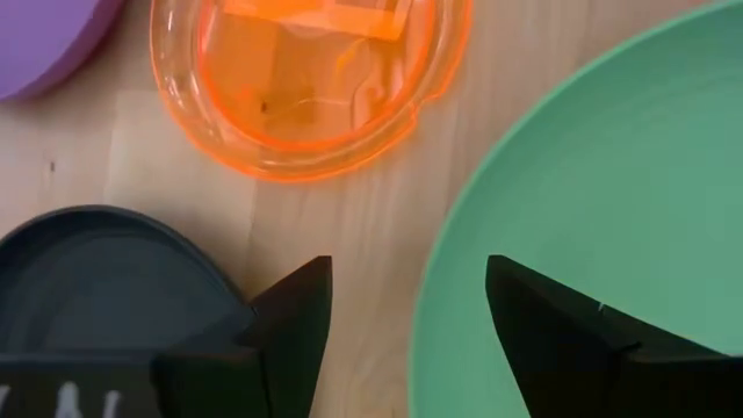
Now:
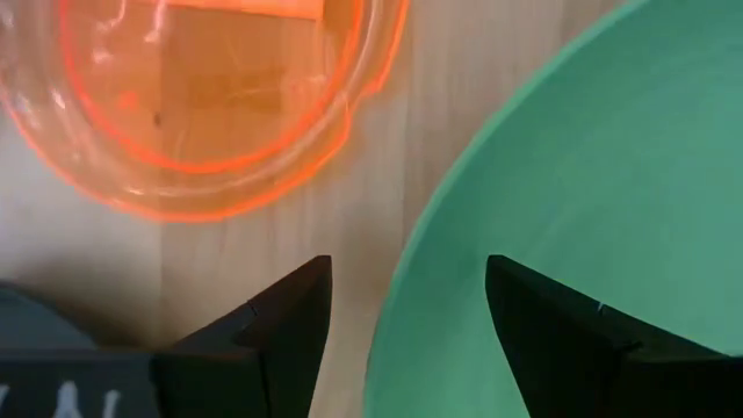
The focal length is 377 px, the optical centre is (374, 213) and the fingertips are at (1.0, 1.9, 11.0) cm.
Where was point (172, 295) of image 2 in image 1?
[258, 240]
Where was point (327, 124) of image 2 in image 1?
[396, 120]
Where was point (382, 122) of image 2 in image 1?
[438, 122]
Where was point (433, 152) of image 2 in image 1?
[472, 152]
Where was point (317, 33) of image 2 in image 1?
[395, 53]
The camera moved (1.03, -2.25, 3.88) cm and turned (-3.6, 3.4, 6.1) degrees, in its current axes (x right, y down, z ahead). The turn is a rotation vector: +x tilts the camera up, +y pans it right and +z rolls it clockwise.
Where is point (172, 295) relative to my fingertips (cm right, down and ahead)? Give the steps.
Same point in image 1: (258, 240)
Lens distortion: small
Corrected for the turn = (258, 240) rotated by (3.6, -3.4, -6.1) degrees = (236, 230)
Disparity in y = 230 - 295 = -65 px
Pixels from centre = 230 - 213 = 17 px
Depth = (focal length * move down - pixels from centre * move ahead) / disparity = (377 * (-2.25) - 17 * 3.88) / (-65) = (-848.25 - 65.96) / (-65) = -914.21 / (-65) = 14.1 cm
Right of the camera = (x - centre x) * depth / focal length = (172 - 374) * 14.1 / 377 = -7.6 cm
Down from the camera = (y - centre y) * depth / focal length = (295 - 213) * 14.1 / 377 = 3.1 cm
Offset = (right, down, depth) - fingertips = (-7.6, 3.1, 14.1) - (1.0, 1.9, 11.0) = (-8.6, 1.2, 3.1) cm
Would closing now pinch that exact spot? no
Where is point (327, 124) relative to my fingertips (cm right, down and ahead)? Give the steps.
Same point in image 1: (396, 120)
Lens distortion: small
Corrected for the turn = (396, 120) rotated by (3.6, -3.4, -6.1) degrees = (362, 94)
Disparity in x = 362 - 327 = 35 px
Pixels from centre = 362 - 374 = -12 px
Depth = (focal length * move right - pixels from centre * move ahead) / disparity = (377 * 1.03 - (-12) * 3.88) / 35 = (388.31 - (-46.56)) / 35 = 434.87 / 35 = 12.4 cm
Right of the camera = (x - centre x) * depth / focal length = (327 - 374) * 12.4 / 377 = -1.5 cm
Down from the camera = (y - centre y) * depth / focal length = (124 - 213) * 12.4 / 377 = -2.9 cm
Offset = (right, down, depth) - fingertips = (-1.5, -2.9, 12.4) - (1.0, 1.9, 11.0) = (-2.5, -4.8, 1.4) cm
Would closing now pinch that exact spot? no
